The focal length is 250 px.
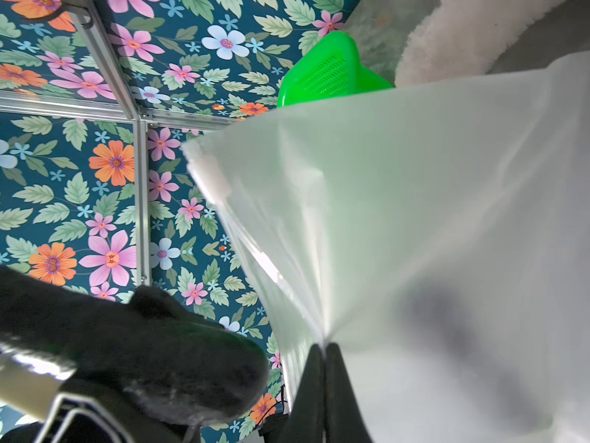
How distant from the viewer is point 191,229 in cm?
82.5

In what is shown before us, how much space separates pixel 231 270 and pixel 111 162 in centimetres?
44.5

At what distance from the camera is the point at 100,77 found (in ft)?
1.931

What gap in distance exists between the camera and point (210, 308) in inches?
33.14

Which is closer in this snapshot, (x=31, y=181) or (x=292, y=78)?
(x=292, y=78)

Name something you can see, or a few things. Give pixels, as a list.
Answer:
- translucent zip-top bag [431, 191]

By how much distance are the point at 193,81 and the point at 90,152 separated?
1.141ft

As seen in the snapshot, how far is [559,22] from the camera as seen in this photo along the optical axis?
16.1 cm

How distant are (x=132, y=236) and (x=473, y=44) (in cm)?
84.4

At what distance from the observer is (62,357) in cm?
11.4

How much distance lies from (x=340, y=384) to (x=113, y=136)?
2.891ft

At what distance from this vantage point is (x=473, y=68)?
17.1 cm

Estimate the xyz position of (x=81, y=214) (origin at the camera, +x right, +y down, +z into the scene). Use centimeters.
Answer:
(-55.6, -1.8, 71.1)

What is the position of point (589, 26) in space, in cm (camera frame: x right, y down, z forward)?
(20.2, -12.5, 14.7)

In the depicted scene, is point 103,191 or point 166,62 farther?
point 103,191

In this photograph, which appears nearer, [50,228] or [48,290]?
[48,290]

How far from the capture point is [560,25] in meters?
0.161

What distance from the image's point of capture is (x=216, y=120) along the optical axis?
32.05 inches
